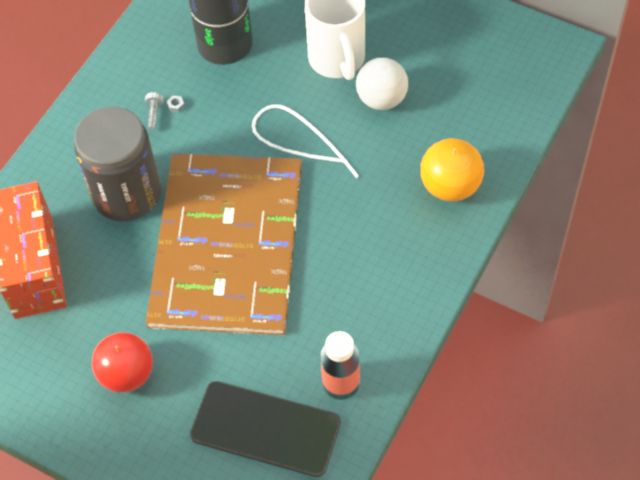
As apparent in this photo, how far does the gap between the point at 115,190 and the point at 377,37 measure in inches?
17.21

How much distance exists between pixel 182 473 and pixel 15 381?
23.3cm

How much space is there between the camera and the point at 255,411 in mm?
1478

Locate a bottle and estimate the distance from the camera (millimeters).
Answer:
(340, 366), 1421 millimeters

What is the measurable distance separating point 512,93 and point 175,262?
1.631 ft

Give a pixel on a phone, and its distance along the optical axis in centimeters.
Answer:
[266, 428], 146.7 centimeters

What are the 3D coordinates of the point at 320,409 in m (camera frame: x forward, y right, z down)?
(1.477, 0.001, 0.193)

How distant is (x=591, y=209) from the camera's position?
8.639ft

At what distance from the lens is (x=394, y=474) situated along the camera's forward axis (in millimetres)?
2367

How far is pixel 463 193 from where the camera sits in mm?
1578

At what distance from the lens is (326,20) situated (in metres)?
1.727

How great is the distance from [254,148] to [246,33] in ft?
0.529

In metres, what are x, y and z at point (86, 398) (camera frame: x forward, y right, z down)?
(1.502, -0.271, 0.184)

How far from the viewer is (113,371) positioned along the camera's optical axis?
145.6 cm

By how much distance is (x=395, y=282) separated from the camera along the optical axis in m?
1.564

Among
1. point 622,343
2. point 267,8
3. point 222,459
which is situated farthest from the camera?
point 622,343

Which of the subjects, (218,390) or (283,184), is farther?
(283,184)

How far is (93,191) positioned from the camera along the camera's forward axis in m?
1.572

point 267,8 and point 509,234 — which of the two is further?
point 509,234
